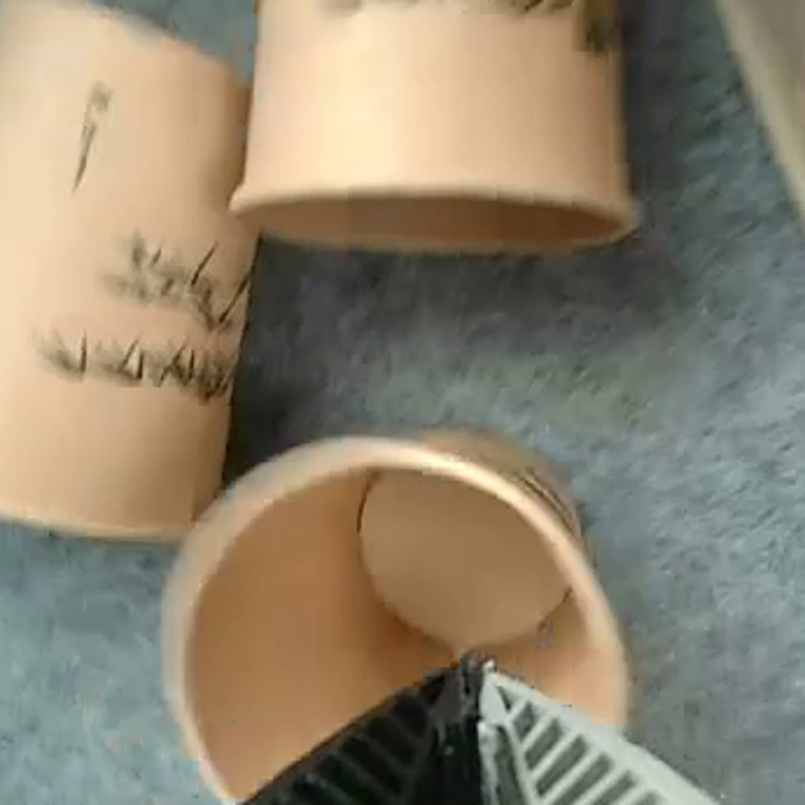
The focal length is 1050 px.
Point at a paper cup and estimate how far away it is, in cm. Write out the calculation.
Location: (50, 383)
Opposite edges: (5, 515), (184, 44)
Size in the image = sqrt((184 - 5)^2 + (515 - 44)^2) = 504 px
Physical size: about 9.0 cm
Distance = focal length * physical size / size in the image = 1050 * 9.0 / 504 = 18.8 cm
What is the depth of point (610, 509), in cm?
24.0
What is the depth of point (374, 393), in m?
0.240
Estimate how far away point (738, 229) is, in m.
0.220
